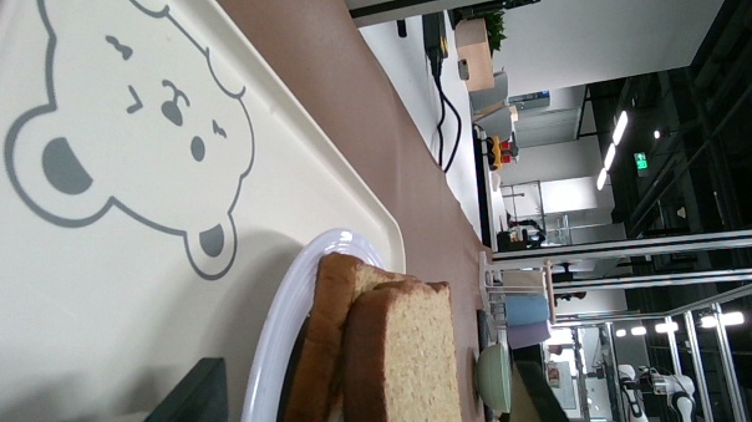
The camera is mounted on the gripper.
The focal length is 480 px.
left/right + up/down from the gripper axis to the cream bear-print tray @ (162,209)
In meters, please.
The gripper should go 0.079 m left and 0.059 m up.
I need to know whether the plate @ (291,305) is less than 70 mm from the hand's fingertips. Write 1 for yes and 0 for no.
1
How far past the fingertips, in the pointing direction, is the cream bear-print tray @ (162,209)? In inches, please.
Roughly 0.7 in.
